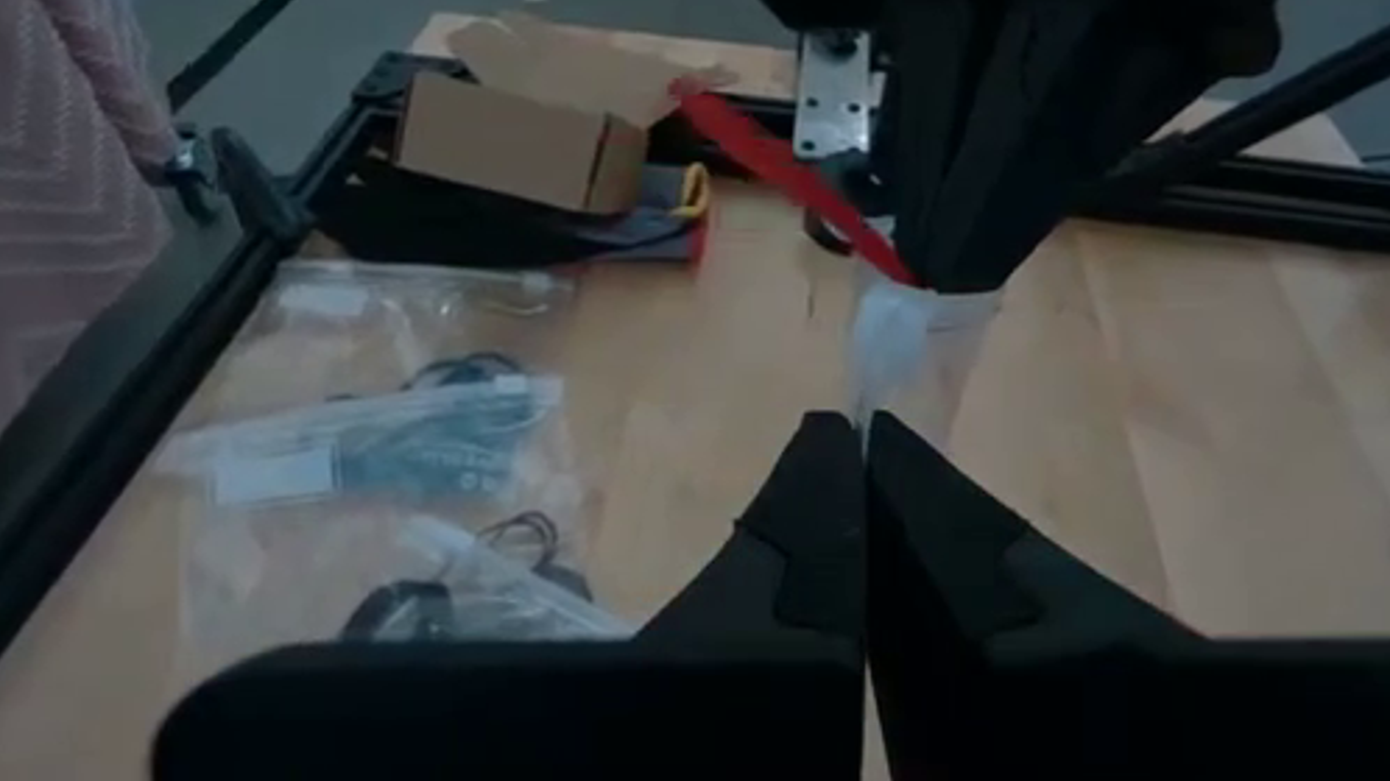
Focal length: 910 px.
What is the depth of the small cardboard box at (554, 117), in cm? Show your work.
Real size ≈ 12.3 cm
Opposite edges: (417, 77), (647, 145)
Apparent size = √((647 - 417)² + (145 - 77)²) = 240 px
Depth = focal length · real size / apparent size = 910 · 12.3 / 240 = 46.6 cm
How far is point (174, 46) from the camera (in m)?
2.02
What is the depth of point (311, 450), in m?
0.40
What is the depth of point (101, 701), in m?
0.33
